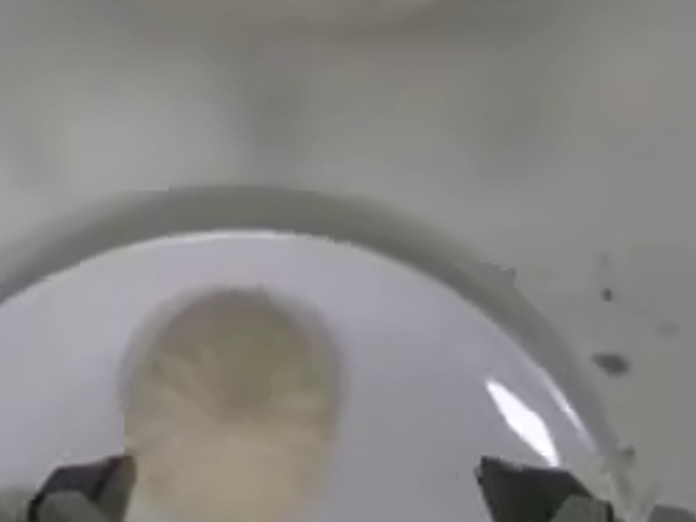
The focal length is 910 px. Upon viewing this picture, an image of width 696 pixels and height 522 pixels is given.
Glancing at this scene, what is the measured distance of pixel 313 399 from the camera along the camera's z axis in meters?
0.360

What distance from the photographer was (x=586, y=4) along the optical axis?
0.422 meters

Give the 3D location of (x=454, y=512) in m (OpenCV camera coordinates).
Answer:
(0.042, 0.101, 0.370)

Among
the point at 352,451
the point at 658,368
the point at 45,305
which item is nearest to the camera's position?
the point at 45,305

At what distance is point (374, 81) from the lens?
393 millimetres

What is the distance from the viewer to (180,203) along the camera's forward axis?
366 mm

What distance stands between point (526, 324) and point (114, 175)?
0.183 metres

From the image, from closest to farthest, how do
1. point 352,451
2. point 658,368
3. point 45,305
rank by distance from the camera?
point 45,305 < point 352,451 < point 658,368

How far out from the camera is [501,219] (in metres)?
0.396

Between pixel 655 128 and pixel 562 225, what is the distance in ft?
0.216

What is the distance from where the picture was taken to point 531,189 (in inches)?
15.81

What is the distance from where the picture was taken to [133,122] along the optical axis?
1.202 ft

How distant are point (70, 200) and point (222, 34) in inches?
3.76

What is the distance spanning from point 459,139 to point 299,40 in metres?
0.081

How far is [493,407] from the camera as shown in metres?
0.371

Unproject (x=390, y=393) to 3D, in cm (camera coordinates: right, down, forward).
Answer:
(1.6, 5.3, 36.6)

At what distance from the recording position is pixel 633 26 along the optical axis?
42.5 cm

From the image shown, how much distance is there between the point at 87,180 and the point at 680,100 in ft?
0.878

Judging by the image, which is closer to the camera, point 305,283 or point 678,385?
point 305,283

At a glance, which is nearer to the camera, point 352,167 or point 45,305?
point 45,305

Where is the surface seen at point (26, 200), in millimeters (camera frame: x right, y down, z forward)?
(-129, -24, 352)

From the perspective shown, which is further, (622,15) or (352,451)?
(622,15)

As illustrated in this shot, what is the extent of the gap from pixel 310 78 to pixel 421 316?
0.366 feet
